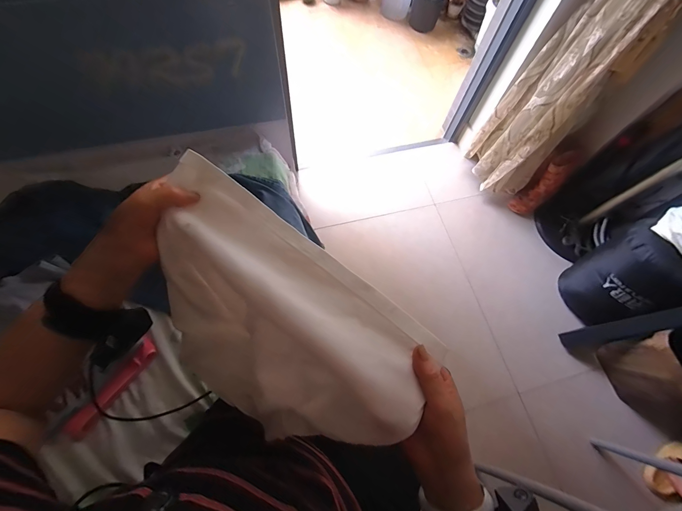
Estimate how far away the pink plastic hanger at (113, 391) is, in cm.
57.4
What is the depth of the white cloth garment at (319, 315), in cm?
38.6
